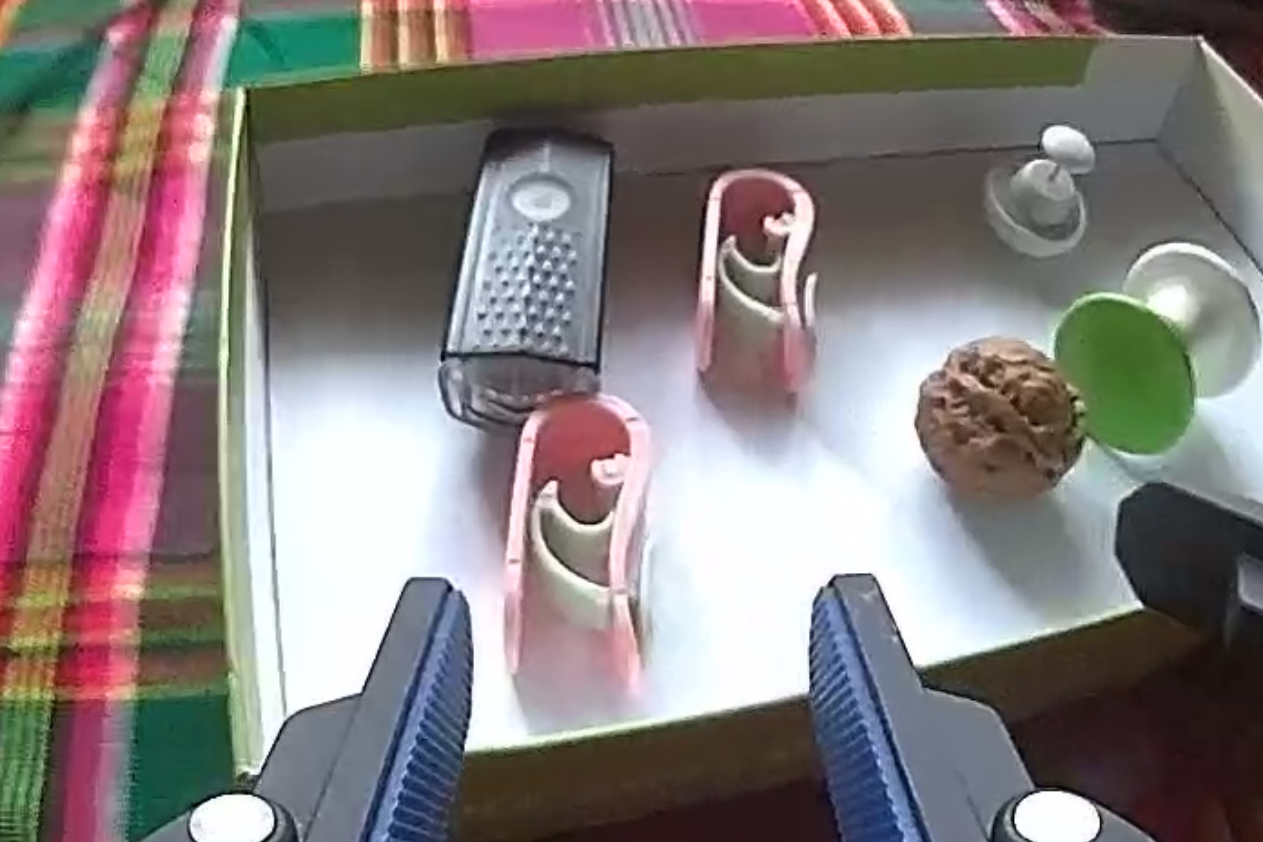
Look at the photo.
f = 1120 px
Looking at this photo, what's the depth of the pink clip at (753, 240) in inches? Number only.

8.9

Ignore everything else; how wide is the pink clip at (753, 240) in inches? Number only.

0.9

